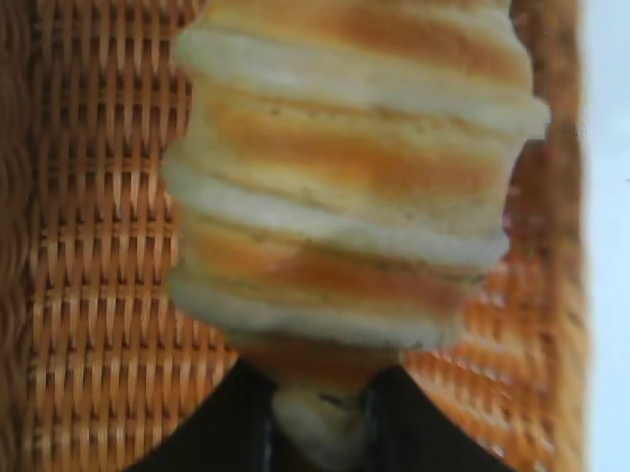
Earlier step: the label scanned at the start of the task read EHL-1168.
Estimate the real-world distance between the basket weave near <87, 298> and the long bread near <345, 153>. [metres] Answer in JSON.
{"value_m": 0.115}
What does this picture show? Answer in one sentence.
A golden-brown, ridged item that looks like a bread roll is held by a dark gripper over a woven wicker basket.
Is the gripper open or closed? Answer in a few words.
Closed around an item
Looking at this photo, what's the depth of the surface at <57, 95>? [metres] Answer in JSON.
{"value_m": 0.162}
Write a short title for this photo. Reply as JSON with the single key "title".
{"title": "Ridged Bread Roll Above a Wicker Basket"}
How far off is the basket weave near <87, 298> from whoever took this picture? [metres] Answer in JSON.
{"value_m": 0.171}
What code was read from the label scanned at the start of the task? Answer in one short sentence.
The label read EHL-1168.
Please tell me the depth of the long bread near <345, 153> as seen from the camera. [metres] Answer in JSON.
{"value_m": 0.088}
